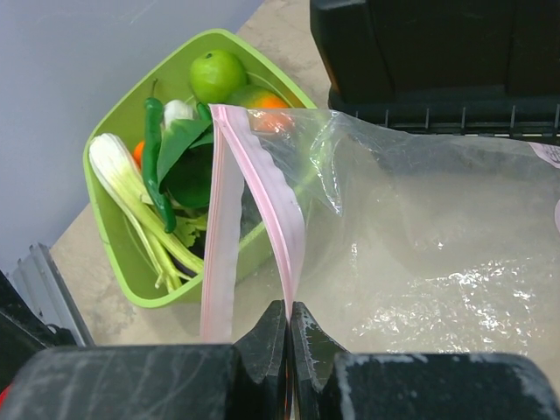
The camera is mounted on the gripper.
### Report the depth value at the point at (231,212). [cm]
17.1 cm

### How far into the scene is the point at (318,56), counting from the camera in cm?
54.0 cm

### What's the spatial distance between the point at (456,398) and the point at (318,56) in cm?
56.2 cm

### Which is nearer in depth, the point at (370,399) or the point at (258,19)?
the point at (370,399)

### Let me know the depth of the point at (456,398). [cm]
3.1 cm

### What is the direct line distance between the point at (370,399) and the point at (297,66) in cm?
56.6 cm

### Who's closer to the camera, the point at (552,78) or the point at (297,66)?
the point at (552,78)

